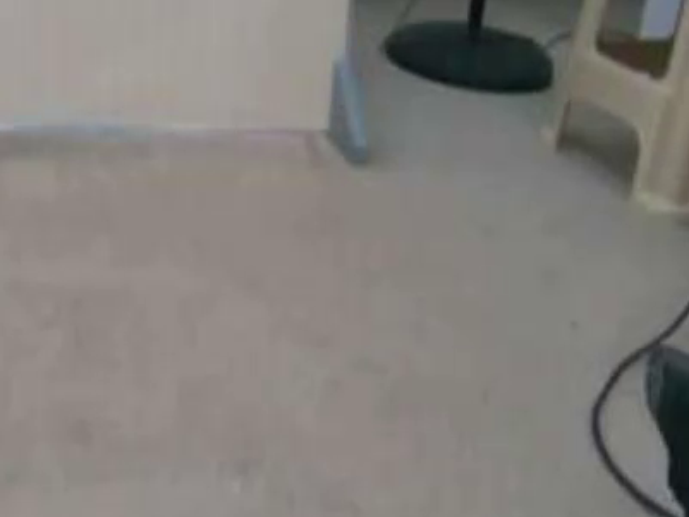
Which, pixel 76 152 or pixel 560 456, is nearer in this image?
pixel 560 456

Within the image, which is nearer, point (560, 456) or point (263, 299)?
point (560, 456)

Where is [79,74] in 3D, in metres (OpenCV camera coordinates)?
(-0.442, -0.231, 1.380)

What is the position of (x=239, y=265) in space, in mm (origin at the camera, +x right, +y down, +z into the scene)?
(-139, 7, 1102)

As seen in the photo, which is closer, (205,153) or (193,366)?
(193,366)

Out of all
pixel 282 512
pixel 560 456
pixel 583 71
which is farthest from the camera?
pixel 583 71

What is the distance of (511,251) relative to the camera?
128.5 cm

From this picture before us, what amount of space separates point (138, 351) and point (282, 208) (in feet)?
1.374

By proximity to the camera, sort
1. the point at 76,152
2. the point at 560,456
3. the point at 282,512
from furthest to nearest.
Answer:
1. the point at 76,152
2. the point at 560,456
3. the point at 282,512

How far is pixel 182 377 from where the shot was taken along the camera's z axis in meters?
0.877

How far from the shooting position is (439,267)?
120.3 centimetres

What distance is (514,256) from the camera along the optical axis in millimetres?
1275

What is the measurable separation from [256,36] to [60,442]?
2.724ft

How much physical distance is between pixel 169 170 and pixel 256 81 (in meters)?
0.245

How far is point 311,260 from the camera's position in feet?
3.796

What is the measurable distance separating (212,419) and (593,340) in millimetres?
521

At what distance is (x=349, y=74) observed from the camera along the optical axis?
1.520 m

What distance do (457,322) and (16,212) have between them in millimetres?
603

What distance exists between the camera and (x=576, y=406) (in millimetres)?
975

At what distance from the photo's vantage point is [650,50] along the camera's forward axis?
162.4cm

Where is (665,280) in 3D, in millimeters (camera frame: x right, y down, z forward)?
(450, 29, 1291)

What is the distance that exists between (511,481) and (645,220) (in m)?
0.736

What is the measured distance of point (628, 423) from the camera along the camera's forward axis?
967 mm
